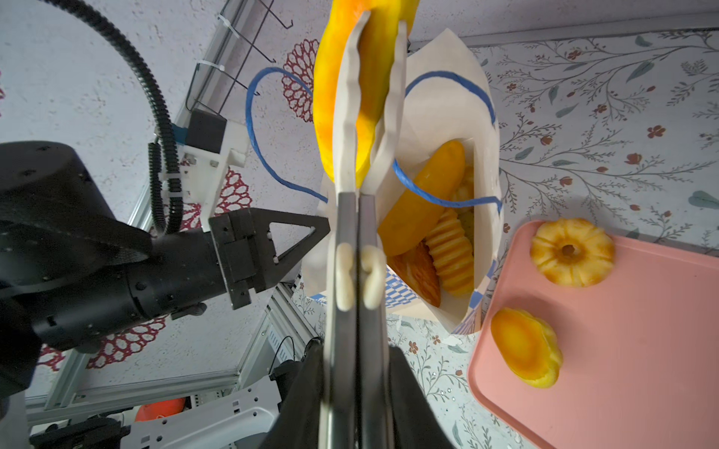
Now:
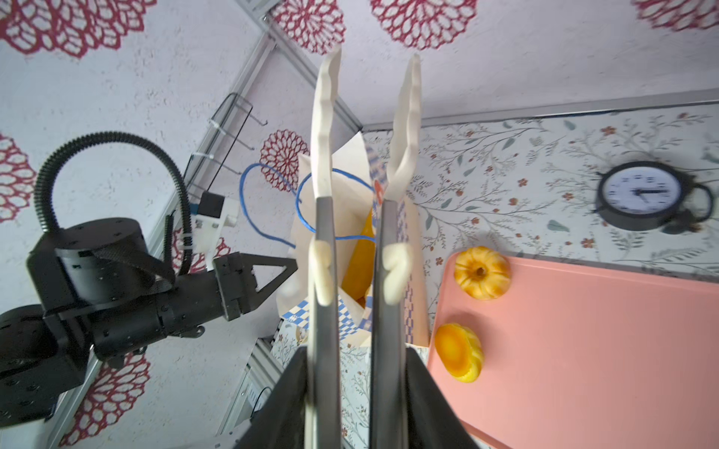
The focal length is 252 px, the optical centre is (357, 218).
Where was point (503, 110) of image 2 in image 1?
[637, 19]
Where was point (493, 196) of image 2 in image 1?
[600, 149]
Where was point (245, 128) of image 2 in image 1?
[264, 31]
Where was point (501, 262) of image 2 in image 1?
[609, 243]
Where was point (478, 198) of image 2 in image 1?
[575, 149]
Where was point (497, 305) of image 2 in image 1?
[584, 295]
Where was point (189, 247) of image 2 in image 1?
[177, 194]
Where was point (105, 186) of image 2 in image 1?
[93, 97]
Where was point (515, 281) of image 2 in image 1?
[618, 269]
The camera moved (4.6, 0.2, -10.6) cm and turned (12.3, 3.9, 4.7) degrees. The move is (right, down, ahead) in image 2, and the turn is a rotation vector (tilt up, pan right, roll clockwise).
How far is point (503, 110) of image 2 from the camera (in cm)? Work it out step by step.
Match in image 1: (637, 19)
Lens distortion: small, but non-square pixels can throw off triangulation
Depth by eye ≈ 57.5 cm
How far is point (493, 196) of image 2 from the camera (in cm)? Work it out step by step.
Match in image 1: (600, 149)
Lens distortion: small
Corrected for the turn = (600, 149) rotated by (-12.3, -3.9, -4.7) degrees = (557, 190)
Shift in x = 557 - 493 = 64 px
Pixels from centre = 557 - 357 = 200 px
Depth = (focal length · move right - pixels from centre · move ahead) / shift = (252 · 4.6 - 200 · (-10.6)) / 64 = (1159.2 - (-2120)) / 64 = 3279.2 / 64 = 51.2 cm
